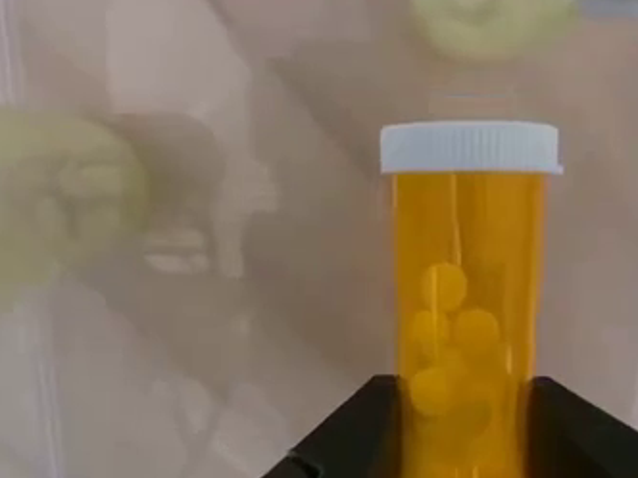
Reading the image line by line, starting at the top like a page of text, which of the white cap at <469, 144> or the orange medicine bottle at <466, 331> comes later?
the orange medicine bottle

For a person standing where the camera is and facing the same way, which hand, left or right, is farther from the white cap at <469, 144>?
left

